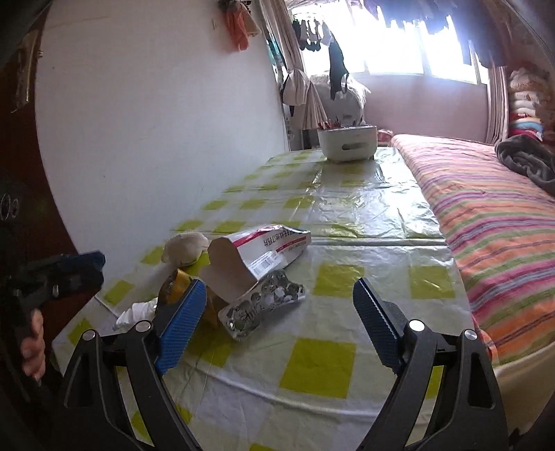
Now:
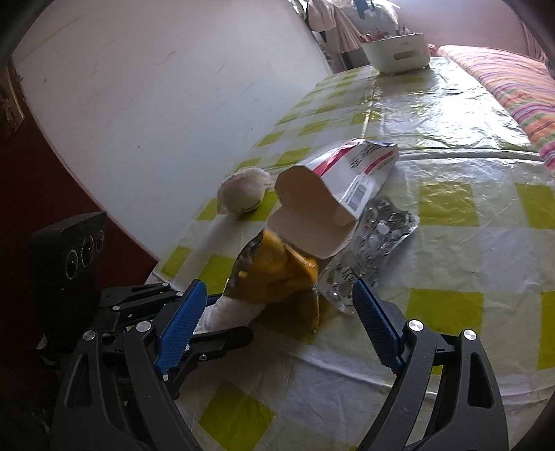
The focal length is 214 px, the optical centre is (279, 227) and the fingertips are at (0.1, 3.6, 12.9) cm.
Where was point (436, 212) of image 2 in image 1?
[328, 287]
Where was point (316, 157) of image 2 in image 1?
[241, 233]
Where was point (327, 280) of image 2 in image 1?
[226, 315]
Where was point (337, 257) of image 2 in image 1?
[237, 302]
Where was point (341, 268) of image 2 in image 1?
[238, 309]
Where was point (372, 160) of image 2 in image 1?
[284, 242]
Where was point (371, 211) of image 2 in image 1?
[272, 279]
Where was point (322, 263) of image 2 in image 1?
[226, 304]
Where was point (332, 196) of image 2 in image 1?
[243, 262]
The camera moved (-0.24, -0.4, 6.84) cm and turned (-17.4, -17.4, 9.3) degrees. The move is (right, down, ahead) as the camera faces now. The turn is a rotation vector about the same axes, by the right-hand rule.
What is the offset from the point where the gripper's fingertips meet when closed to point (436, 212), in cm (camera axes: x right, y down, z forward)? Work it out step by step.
In image 1: (328, 287)
Lens distortion: too large to triangulate
Estimated depth ≈ 14.3 cm
Right of the camera ≈ 13.2 cm
Down from the camera ≈ -1.2 cm
Offset = (right, down, depth) - fingertips = (13.2, -1.2, 14.3) - (0.1, 3.6, 12.9) = (13.1, -4.8, 1.4) cm
Between the fingers? no
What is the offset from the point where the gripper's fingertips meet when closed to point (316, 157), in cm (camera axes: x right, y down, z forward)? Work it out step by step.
In image 1: (241, 233)
Lens distortion: too large to triangulate
Estimated depth ≈ 15.4 cm
Right of the camera ≈ 2.8 cm
Down from the camera ≈ -5.3 cm
Offset = (right, down, depth) - fingertips = (2.8, -5.3, 15.4) - (0.1, 3.6, 12.9) = (2.7, -8.9, 2.5) cm
Between the fingers? no
